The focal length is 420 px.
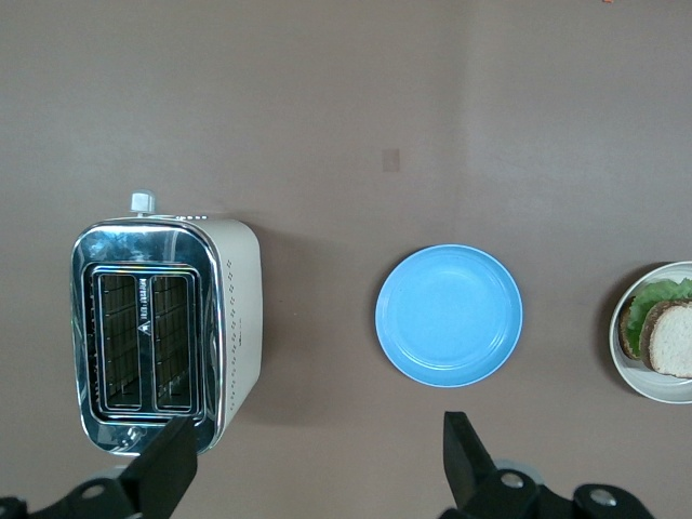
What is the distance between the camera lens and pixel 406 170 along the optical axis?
22.35 inches

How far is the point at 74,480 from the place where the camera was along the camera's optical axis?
0.63 m

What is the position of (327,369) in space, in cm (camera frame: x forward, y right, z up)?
(60.3, -3.2, -15.1)

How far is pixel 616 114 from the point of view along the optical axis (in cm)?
55.2

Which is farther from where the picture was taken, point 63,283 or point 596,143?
point 63,283

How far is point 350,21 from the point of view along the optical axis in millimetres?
546

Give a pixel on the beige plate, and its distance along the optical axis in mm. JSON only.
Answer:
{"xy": [640, 374], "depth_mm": 580}

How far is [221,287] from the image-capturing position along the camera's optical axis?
1.354ft

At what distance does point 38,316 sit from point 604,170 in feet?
2.70

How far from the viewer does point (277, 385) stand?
1.993 feet

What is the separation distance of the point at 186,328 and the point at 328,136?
0.998 feet

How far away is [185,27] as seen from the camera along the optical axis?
55.2cm

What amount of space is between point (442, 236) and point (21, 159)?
595 mm

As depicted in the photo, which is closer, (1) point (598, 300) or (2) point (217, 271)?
(2) point (217, 271)

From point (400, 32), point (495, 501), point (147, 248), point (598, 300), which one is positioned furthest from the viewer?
point (598, 300)

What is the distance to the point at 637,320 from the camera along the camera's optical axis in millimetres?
547

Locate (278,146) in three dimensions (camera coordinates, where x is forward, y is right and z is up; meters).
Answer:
(0.568, -0.097, 0.160)

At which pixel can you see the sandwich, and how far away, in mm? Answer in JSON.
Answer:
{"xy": [665, 334], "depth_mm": 518}

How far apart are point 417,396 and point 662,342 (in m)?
0.32
